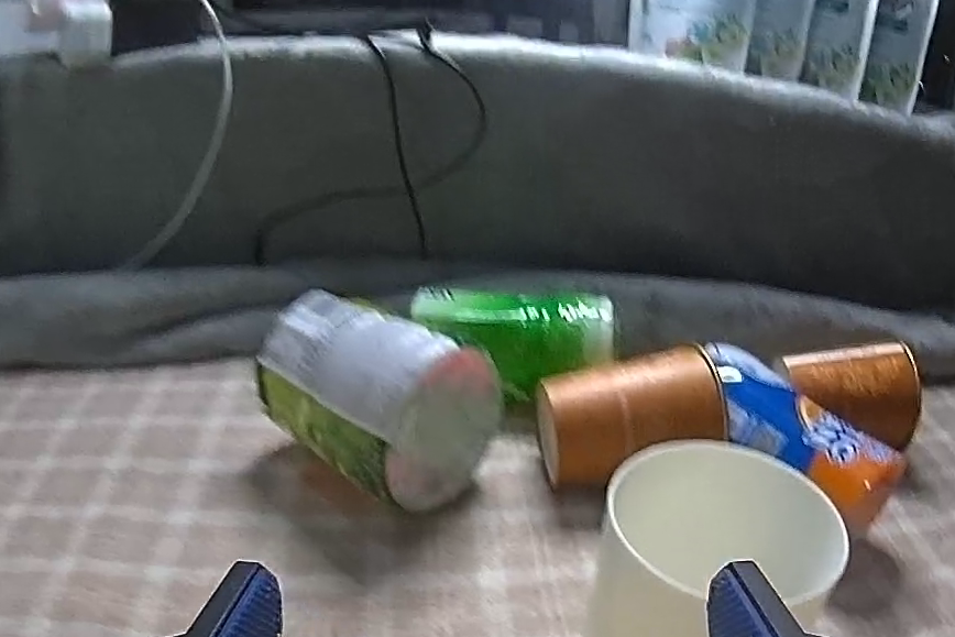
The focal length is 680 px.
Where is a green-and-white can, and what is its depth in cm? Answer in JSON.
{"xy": [383, 396], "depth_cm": 27.4}
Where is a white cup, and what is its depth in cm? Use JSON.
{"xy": [688, 511], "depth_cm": 22.1}
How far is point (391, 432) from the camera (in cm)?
27.0
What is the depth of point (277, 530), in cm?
29.8
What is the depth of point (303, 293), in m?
0.425
